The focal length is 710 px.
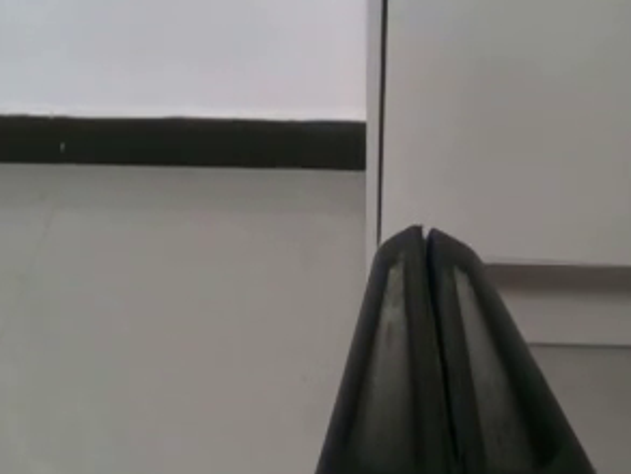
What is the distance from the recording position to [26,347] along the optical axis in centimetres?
79.1

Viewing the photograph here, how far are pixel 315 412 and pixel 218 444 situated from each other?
103 mm

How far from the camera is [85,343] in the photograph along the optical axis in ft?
2.60

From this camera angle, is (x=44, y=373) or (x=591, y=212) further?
(x=44, y=373)

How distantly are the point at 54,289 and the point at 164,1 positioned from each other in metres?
0.35

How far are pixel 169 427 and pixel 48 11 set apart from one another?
19.05 inches

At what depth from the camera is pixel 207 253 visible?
864 mm

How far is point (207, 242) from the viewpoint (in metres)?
0.88

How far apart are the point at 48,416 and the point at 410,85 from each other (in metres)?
0.50

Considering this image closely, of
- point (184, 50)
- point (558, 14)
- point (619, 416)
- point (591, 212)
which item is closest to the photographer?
point (558, 14)

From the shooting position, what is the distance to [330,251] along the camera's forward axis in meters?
0.86

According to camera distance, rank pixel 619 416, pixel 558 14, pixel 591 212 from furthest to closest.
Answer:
pixel 619 416 > pixel 591 212 > pixel 558 14

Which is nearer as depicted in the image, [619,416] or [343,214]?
[619,416]

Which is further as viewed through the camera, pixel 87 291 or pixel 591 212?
pixel 87 291

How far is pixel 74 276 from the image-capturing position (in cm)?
85.0

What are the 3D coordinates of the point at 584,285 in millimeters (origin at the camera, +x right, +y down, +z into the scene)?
(304, 55, 775)

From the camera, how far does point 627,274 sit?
77.7 centimetres

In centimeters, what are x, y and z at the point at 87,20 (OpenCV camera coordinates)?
(-25.8, -24.4, 83.3)

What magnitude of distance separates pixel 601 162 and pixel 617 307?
26.4cm

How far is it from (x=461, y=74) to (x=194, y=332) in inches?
17.11

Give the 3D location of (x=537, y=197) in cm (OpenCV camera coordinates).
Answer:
(18.8, -3.4, 59.0)

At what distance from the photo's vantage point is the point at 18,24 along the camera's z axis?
33.25 inches

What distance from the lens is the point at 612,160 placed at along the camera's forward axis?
0.56m
